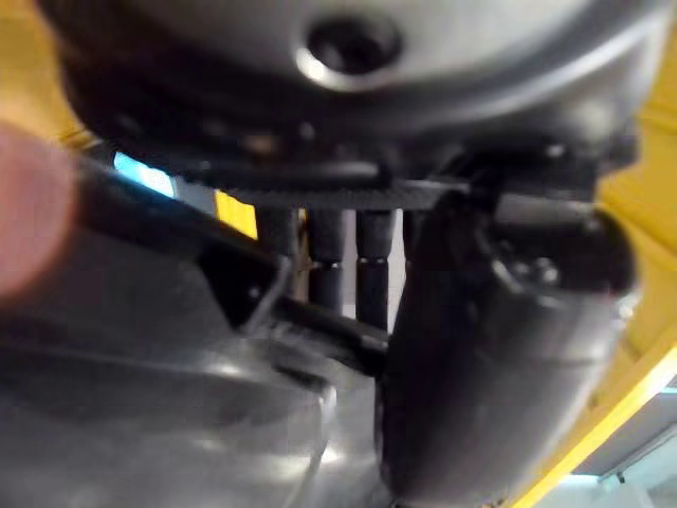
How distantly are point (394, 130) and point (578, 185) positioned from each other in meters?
0.03

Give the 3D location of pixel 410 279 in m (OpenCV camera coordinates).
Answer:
(0.011, 0.002, 0.058)

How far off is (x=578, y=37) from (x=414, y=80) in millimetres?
20

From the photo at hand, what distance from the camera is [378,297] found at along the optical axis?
142 mm

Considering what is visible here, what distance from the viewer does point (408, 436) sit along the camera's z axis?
61 millimetres

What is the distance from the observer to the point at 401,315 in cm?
6.2

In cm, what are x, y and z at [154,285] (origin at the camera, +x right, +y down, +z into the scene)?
(-3.6, 0.2, 5.7)

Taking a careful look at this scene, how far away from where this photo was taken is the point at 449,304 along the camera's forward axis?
49 mm

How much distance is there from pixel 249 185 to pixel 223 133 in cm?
1.2

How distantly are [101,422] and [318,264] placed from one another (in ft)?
0.29

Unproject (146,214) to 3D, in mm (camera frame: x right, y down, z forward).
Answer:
(-36, -10, 54)

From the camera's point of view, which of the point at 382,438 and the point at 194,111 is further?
the point at 382,438

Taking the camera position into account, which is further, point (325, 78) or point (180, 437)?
point (180, 437)

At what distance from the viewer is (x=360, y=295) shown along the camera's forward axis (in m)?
0.14

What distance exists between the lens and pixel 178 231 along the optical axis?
0.06m

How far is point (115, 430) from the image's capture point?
0.06m

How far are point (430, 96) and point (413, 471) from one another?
66mm

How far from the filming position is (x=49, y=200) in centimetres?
4.9

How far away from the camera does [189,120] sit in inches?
1.82

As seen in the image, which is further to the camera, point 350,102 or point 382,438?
point 382,438

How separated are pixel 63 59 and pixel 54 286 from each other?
0.110ft
